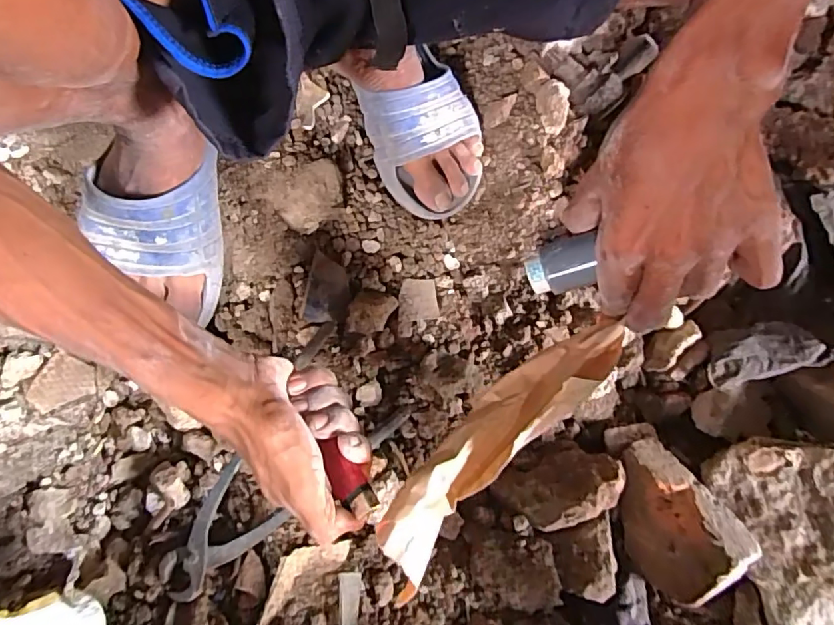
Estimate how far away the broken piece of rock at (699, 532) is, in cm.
41.9
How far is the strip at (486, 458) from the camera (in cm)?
33.5
